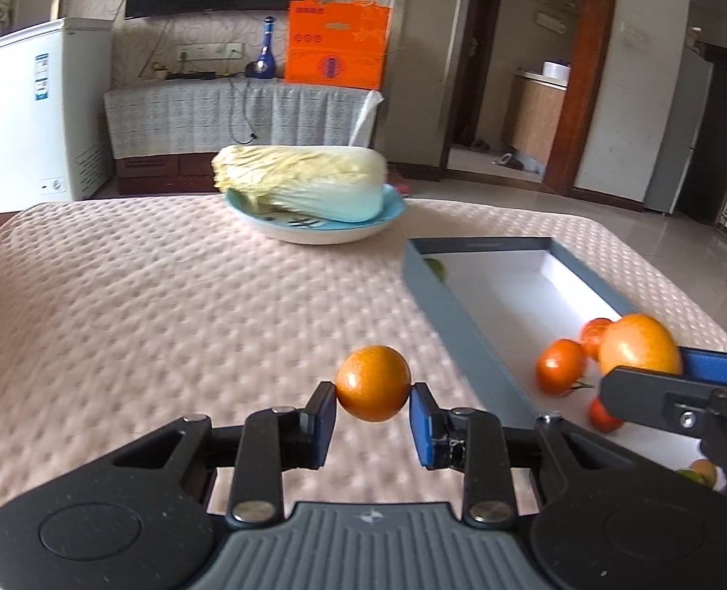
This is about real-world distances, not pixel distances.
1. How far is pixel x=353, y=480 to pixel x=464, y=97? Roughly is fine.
3.59 metres
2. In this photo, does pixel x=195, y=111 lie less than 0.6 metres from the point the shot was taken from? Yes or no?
no
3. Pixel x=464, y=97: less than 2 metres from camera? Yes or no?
no
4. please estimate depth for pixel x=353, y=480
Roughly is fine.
0.20 metres
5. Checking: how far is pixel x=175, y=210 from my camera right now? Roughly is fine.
0.44 metres
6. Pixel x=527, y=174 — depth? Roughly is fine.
2.79 metres
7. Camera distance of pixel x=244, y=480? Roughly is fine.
0.07 metres
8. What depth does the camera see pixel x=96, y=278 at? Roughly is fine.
0.31 metres
